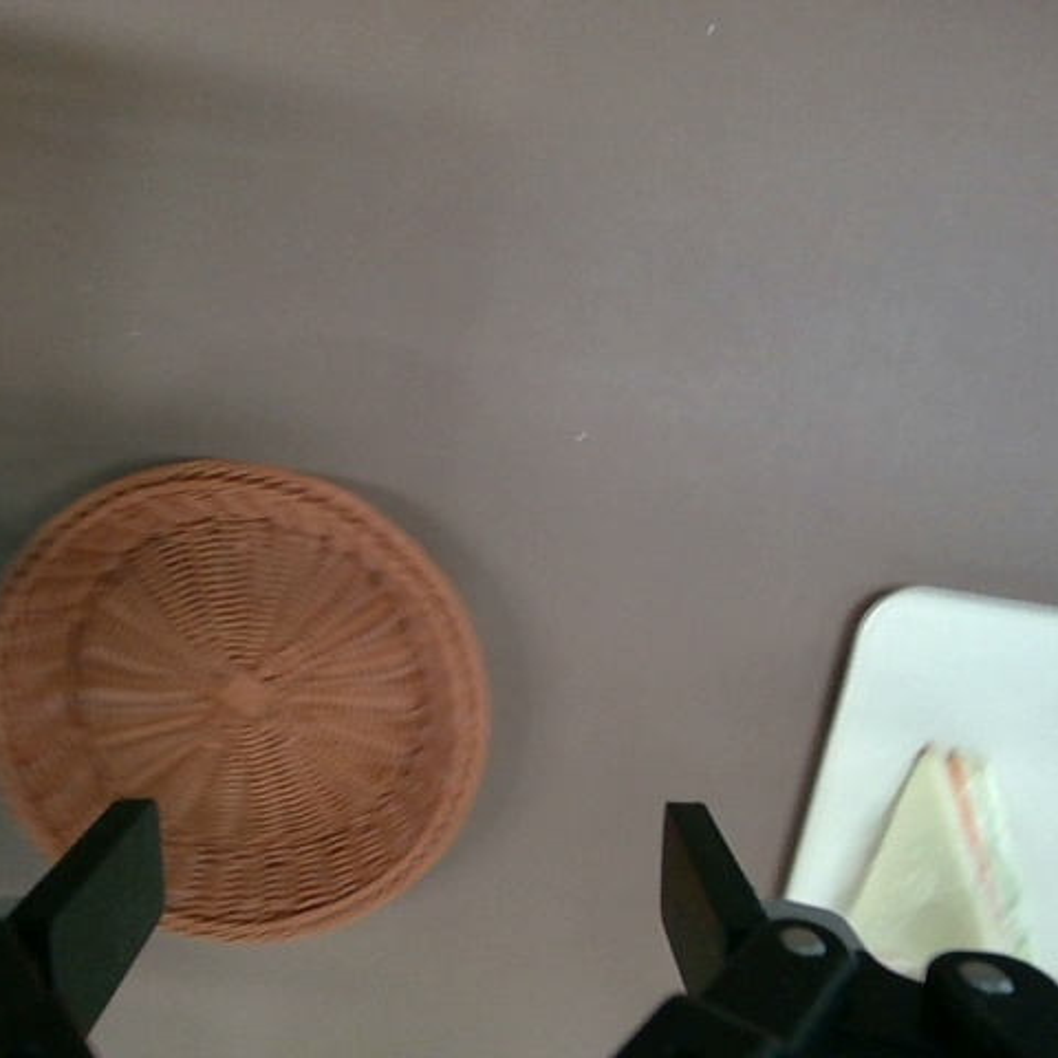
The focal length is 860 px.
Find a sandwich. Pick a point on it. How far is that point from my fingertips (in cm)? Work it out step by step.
Where the fingertips would meet: at (418, 814), depth ~ 16.3 cm
Sandwich: at (951, 849), depth ~ 57.1 cm
Ahead = object depth - fingertip depth = 57.1 - 16.3 = 40.8 cm
Right of the fingertips ~ 32.7 cm
Down from the fingertips ~ 15.5 cm
Distance = sqrt(ahead**2 + right**2 + down**2) = sqrt(40.8**2 + 32.7**2 + 15.5**2) = 54.5 cm
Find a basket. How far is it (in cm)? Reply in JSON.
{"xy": [232, 693], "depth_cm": 52.5}
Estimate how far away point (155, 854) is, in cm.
14.7
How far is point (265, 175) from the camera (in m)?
0.48
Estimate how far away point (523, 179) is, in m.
0.48
